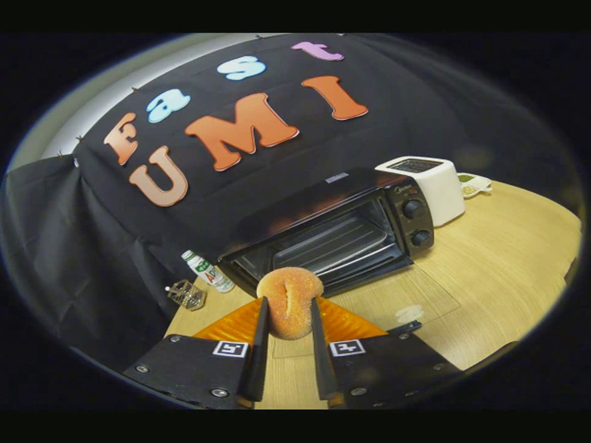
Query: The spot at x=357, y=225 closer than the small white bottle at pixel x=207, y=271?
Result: Yes.
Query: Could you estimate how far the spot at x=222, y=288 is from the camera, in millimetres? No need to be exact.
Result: 559
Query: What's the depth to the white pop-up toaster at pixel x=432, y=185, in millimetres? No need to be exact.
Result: 334
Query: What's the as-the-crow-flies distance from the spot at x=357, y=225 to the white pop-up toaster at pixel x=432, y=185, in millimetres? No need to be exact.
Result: 198
